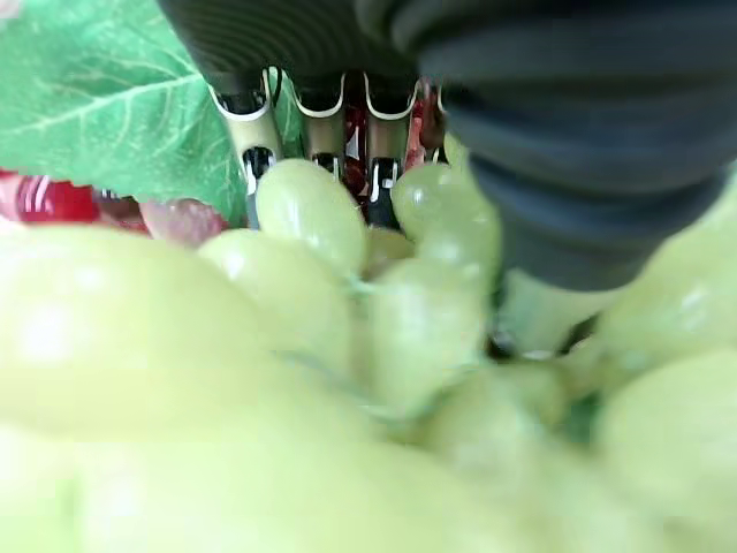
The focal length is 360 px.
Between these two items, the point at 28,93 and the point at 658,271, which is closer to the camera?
the point at 658,271

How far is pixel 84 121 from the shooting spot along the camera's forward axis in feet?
0.395

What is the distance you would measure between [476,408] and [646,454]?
2.8cm

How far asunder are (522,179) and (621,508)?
5.7cm

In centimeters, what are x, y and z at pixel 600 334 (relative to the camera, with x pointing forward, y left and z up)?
(7.3, -4.5, -0.8)

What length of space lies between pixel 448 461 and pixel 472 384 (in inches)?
0.59

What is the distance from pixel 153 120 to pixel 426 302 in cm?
11.7

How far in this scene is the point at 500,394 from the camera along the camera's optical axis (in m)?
0.070

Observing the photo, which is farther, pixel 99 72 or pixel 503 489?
pixel 99 72

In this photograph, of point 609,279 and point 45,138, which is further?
point 45,138

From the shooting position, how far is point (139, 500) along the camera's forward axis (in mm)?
44

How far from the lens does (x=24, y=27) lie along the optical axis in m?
0.098

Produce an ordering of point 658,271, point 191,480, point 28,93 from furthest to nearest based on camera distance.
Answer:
point 28,93
point 658,271
point 191,480

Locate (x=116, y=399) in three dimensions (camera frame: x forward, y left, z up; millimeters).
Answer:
(48, 34, -14)

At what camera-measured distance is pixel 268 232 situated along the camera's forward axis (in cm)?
7.9

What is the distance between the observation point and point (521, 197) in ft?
0.176

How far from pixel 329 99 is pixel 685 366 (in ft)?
0.381

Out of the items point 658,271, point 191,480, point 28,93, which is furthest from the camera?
point 28,93

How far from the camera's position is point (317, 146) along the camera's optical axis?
0.132 meters

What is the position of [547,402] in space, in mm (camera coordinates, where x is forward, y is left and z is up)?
(73, -35, -21)

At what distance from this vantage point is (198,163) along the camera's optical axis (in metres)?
0.131

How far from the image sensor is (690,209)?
4.9 cm

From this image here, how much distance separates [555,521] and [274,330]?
0.186 feet
